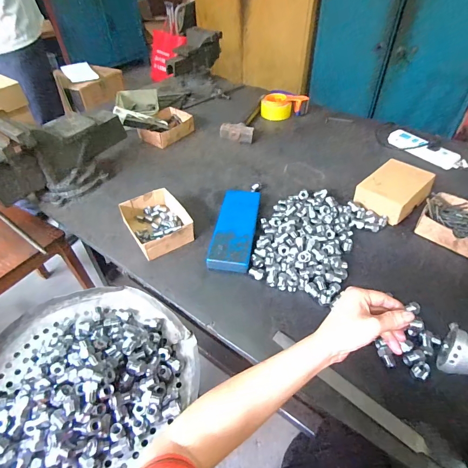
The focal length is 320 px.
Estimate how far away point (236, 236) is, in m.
0.731
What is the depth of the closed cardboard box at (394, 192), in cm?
78.6
